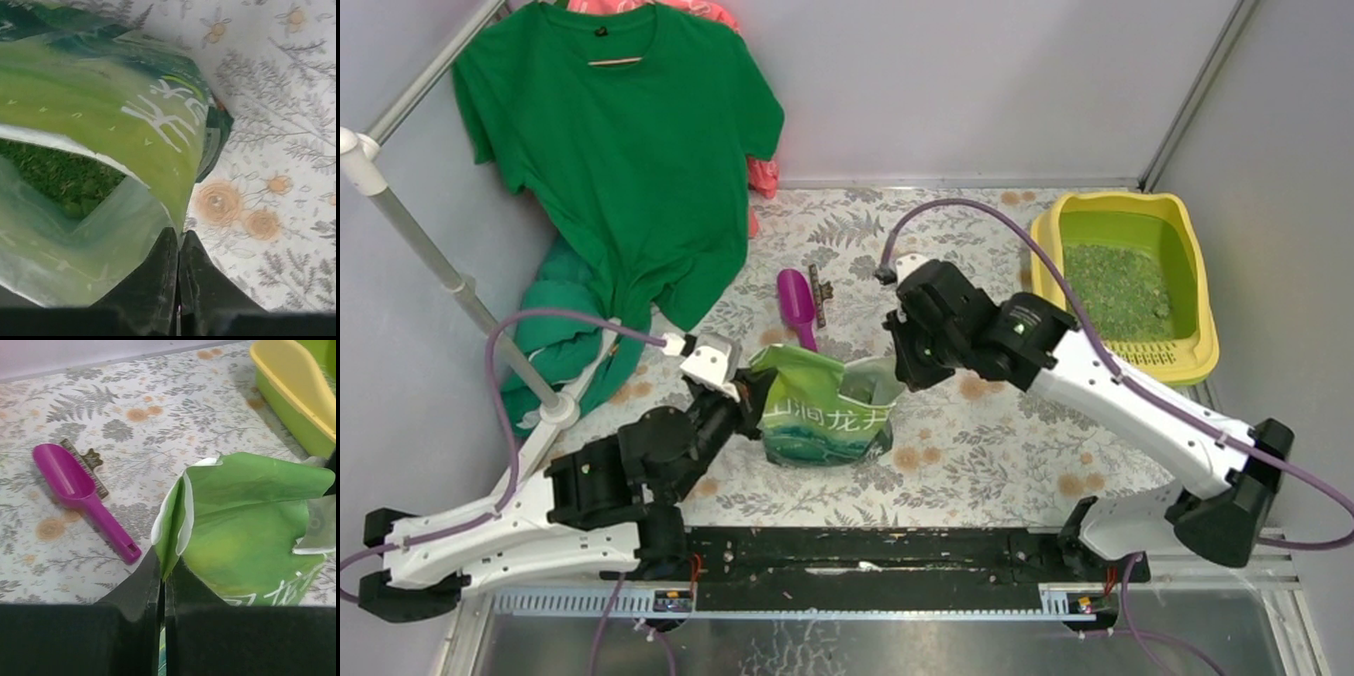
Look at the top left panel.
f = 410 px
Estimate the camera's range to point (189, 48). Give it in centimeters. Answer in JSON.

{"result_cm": 34.3}

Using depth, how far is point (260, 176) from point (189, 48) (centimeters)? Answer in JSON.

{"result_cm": 12.2}

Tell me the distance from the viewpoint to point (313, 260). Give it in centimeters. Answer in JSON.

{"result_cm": 35.2}

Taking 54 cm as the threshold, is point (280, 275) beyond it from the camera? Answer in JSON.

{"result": false}

